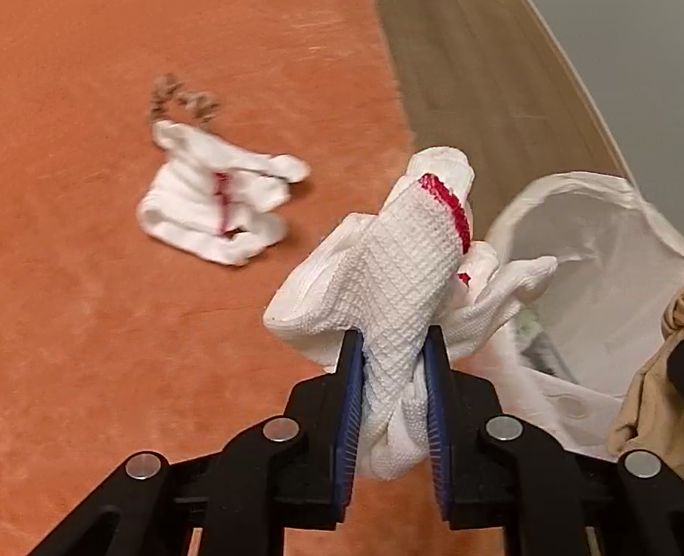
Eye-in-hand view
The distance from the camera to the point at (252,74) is 35.8 centimeters.
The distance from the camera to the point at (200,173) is 27.5 centimeters.
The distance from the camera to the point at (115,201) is 29.6 centimeters.
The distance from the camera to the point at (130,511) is 6.0 centimeters.
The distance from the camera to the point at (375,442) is 11.7 centimeters.
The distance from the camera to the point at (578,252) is 40.3 centimeters.
